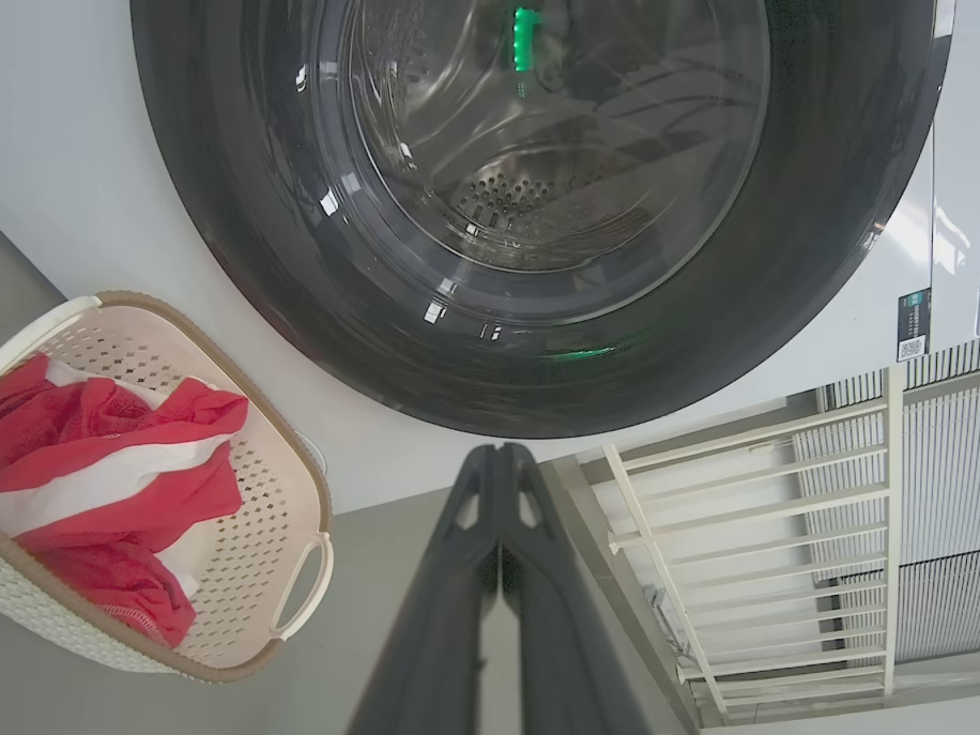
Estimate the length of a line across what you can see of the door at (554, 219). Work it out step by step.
Actual span ≈ 49.7 cm
Opposite edges: (192, 219), (888, 219)
Span in the image = 888 − 192 = 696 px
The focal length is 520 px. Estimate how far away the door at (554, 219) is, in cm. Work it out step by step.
Distance from the camera = focal length × actual span / span in the image = 520 × 49.7 / 696 = 37.1 cm
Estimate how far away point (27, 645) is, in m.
0.38
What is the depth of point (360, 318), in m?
0.44
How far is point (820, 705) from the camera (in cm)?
229.2
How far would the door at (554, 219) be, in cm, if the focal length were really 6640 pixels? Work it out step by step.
Distance from the camera = focal length × actual span / span in the image = 6640 × 49.7 / 696 = 474.1 cm
